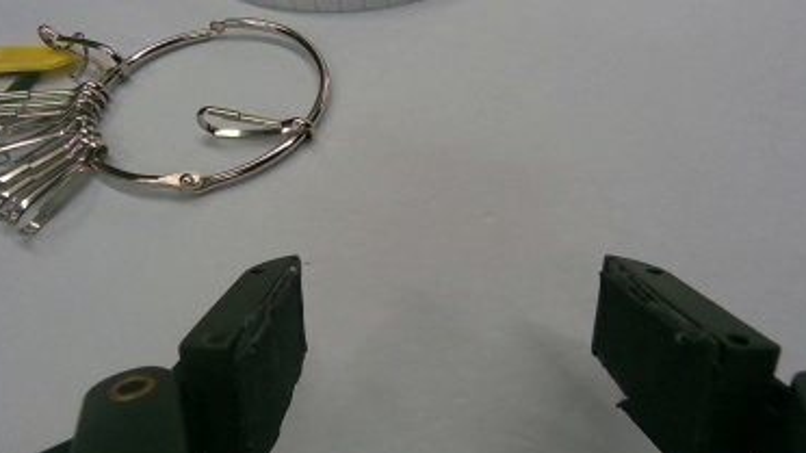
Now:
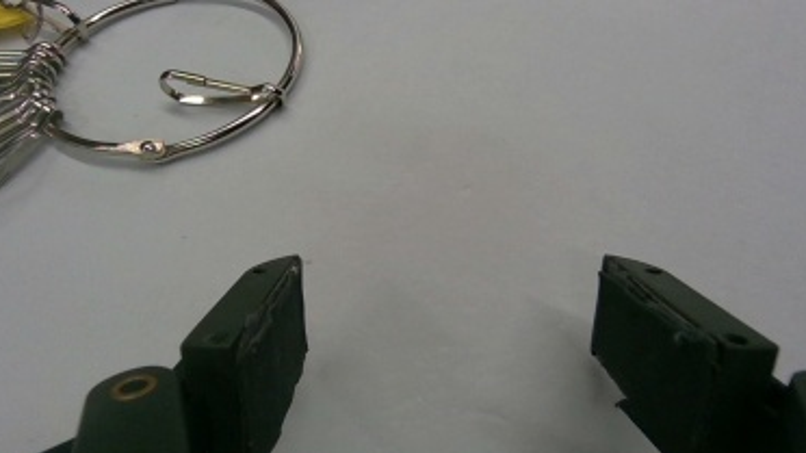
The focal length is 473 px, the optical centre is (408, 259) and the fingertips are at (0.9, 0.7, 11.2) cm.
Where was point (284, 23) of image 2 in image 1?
[311, 58]
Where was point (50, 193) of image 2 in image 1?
[96, 224]
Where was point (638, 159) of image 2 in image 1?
[651, 175]
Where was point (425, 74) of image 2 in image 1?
[447, 104]
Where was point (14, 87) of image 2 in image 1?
[62, 124]
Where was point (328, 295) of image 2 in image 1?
[340, 313]
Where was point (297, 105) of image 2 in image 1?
[326, 136]
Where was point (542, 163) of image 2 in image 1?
[558, 183]
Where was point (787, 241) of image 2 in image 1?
[797, 250]
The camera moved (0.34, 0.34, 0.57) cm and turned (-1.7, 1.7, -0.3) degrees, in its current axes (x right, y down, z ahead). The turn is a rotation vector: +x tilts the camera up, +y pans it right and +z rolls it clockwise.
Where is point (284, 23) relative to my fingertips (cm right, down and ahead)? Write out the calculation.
Match in image 1: (311, 58)
Lens distortion: small
Corrected for the turn = (311, 58) rotated by (1.7, -1.7, 0.3) degrees = (296, 39)
Disparity in y = 39 − 23 = 16 px
Pixels from centre = 39 − 259 = -220 px
Depth = (focal length × move down − pixels from centre × move ahead) / disparity = (473 × 0.34 − (-220) × 0.57) / 16 = (160.82 − (-125.4)) / 16 = 286.22 / 16 = 17.9 cm
Right of the camera = (x − centre x) × depth / focal length = (284 − 408) × 17.9 / 473 = -4.7 cm
Down from the camera = (y − centre y) × depth / focal length = (23 − 259) × 17.9 / 473 = -8.9 cm
From the fingertips = (right, down, depth) − fingertips = (-4.7, -8.9, 17.9) − (0.9, 0.7, 11.2) = (-5.6, -9.6, 6.7) cm
Between the fingers? no
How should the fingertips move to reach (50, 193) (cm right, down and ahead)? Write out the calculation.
Match in image 1: (96, 224)
Lens distortion: small
Corrected for the turn = (96, 224) rotated by (1.7, -1.7, 0.3) degrees = (75, 207)
Disparity in x = 75 − 50 = 25 px
Pixels from centre = 75 − 408 = -333 px
Depth = (focal length × move right − pixels from centre × move ahead) / disparity = (473 × 0.34 − (-333) × 0.57) / 25 = (160.82 − (-189.81)) / 25 = 350.63 / 25 = 14.0 cm
Right of the camera = (x − centre x) × depth / focal length = (50 − 408) × 14.0 / 473 = -10.6 cm
Down from the camera = (y − centre y) × depth / focal length = (193 − 259) × 14.0 / 473 = -2.0 cm
From the fingertips = (right, down, depth) − fingertips = (-10.6, -2.0, 14.0) − (0.9, 0.7, 11.2) = (-11.5, -2.7, 2.8) cm
Between the fingers? no
